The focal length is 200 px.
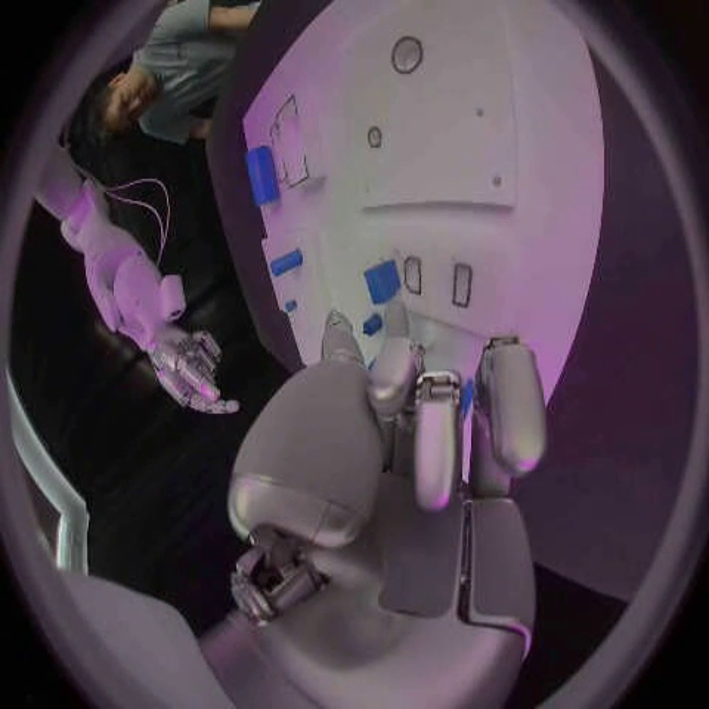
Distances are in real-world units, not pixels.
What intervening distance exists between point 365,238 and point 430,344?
0.092 m

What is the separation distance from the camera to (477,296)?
0.370 ft

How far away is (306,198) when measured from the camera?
0.618ft

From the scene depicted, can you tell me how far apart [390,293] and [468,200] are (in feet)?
0.241

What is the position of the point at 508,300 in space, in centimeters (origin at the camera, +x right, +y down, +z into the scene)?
(9.5, -2.7, 10.3)

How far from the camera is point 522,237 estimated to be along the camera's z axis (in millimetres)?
82

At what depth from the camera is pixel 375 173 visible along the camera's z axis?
121 mm

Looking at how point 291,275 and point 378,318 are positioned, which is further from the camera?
point 291,275

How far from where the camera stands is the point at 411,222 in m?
0.126

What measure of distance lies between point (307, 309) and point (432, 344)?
0.178 metres

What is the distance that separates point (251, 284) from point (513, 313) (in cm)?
52.6

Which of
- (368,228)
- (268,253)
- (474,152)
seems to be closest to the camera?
(474,152)

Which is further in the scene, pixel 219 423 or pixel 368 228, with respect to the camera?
pixel 219 423

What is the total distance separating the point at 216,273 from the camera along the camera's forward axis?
0.862 m

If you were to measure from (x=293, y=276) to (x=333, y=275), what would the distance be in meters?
0.079

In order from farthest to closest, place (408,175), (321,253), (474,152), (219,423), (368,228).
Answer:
(219,423) → (321,253) → (368,228) → (408,175) → (474,152)

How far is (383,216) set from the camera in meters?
0.139

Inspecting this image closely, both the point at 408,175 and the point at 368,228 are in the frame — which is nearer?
the point at 408,175

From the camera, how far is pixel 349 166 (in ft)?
0.452

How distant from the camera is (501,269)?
98 millimetres

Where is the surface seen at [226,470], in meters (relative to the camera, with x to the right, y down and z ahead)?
(-0.536, 0.378, 0.653)

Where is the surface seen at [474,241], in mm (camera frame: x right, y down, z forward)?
(70, -55, 101)

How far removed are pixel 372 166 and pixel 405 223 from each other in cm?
4.2
